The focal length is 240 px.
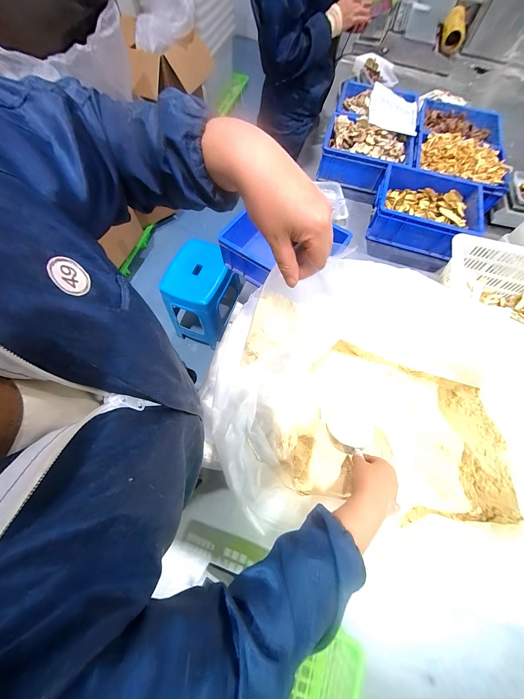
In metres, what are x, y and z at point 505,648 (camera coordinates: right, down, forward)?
(0.498, 0.612, 0.498)

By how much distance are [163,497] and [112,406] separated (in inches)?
3.36

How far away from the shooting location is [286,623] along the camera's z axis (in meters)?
0.221

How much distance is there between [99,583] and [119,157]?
1.180 ft

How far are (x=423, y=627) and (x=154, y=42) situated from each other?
2942 millimetres

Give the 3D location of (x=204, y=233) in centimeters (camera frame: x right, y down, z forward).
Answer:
(-45.1, -91.6, 192.3)

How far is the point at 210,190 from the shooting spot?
9.64 inches

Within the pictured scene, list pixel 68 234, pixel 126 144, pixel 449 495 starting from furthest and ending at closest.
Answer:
pixel 449 495 → pixel 126 144 → pixel 68 234

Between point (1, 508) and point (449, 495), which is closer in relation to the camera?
point (1, 508)

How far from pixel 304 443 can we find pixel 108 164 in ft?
1.847

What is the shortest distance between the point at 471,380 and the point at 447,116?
1253mm

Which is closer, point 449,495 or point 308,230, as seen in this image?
point 308,230

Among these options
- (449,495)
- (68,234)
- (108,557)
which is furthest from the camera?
(449,495)

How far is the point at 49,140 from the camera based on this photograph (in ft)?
0.668

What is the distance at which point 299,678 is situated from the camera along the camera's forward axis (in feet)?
1.372

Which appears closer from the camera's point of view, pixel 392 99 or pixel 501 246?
pixel 501 246

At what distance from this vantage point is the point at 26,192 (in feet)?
0.577

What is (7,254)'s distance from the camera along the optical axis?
6.36 inches

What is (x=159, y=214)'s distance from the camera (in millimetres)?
1879

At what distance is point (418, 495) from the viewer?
0.562m

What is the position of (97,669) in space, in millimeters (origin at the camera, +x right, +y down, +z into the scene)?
(-91, 177, 135)

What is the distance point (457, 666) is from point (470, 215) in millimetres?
1220

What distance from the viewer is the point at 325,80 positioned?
102.7cm
